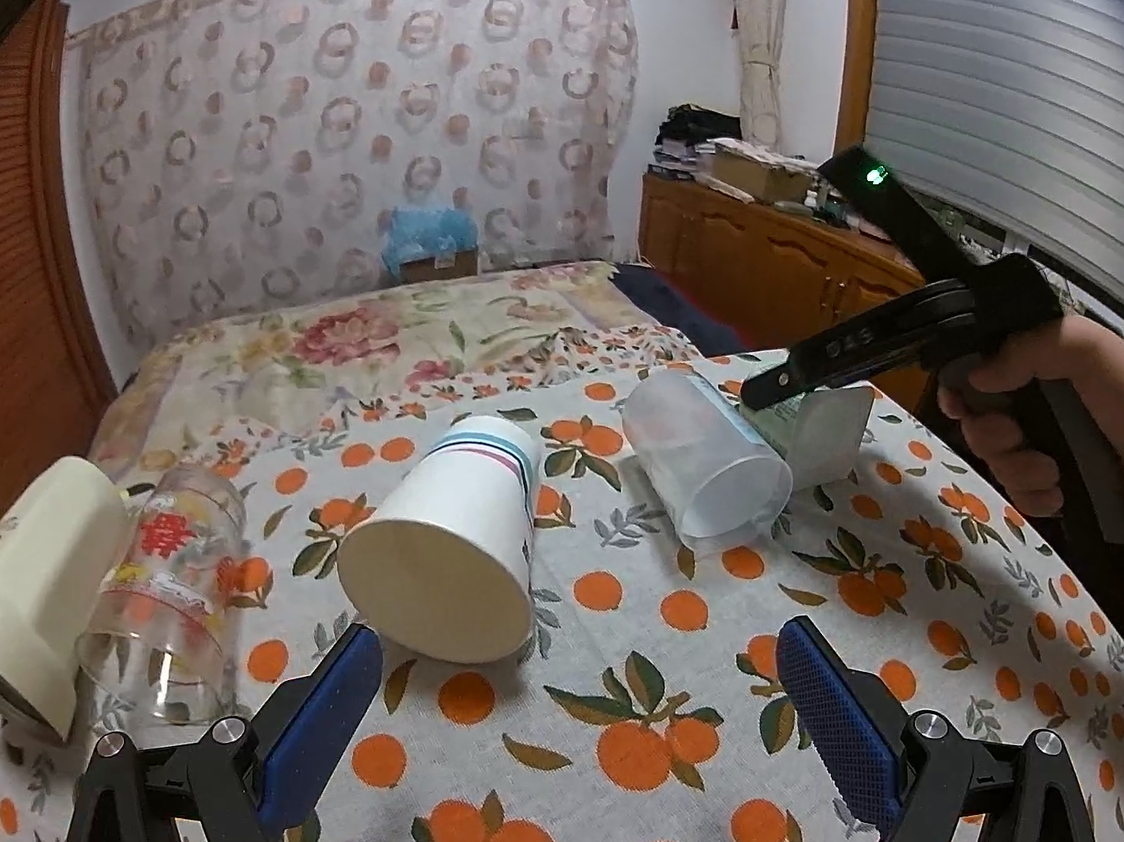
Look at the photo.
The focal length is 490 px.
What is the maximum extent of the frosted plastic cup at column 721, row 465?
99 mm.
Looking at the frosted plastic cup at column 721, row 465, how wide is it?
51 mm.
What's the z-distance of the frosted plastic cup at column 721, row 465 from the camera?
193 mm.
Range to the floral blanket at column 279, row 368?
873 mm.
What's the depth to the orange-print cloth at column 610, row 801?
139 mm.
